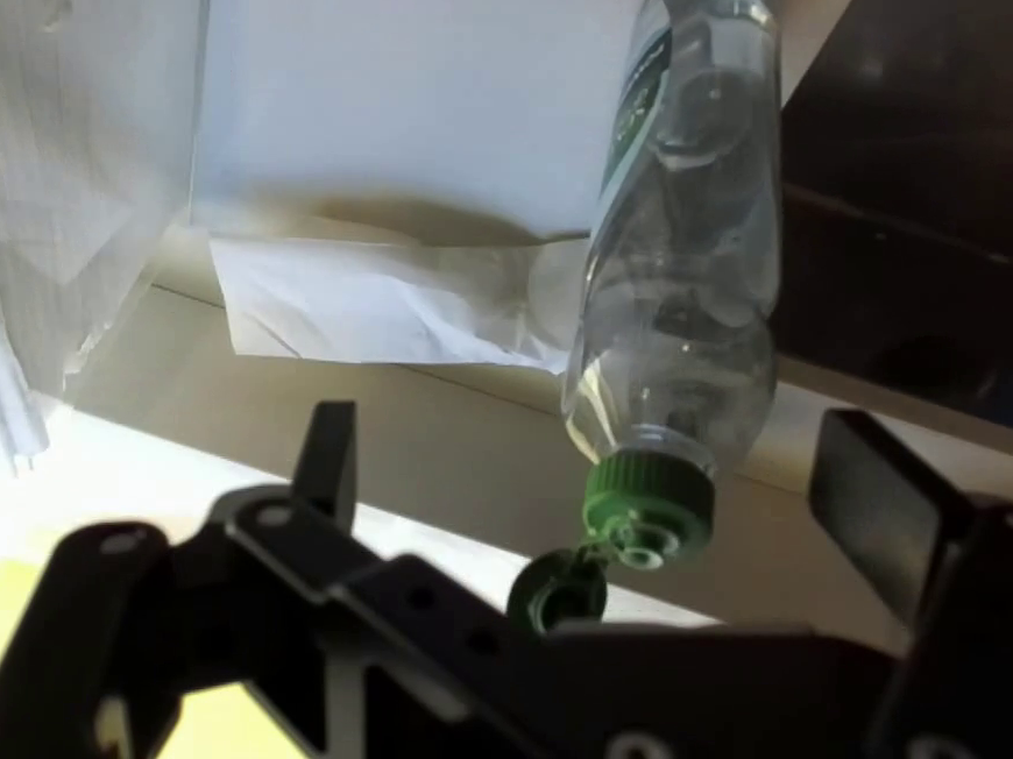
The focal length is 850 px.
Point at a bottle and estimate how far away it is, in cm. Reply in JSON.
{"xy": [667, 394], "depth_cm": 21.0}
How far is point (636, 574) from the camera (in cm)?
49.9
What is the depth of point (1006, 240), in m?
0.56
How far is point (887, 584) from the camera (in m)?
0.14
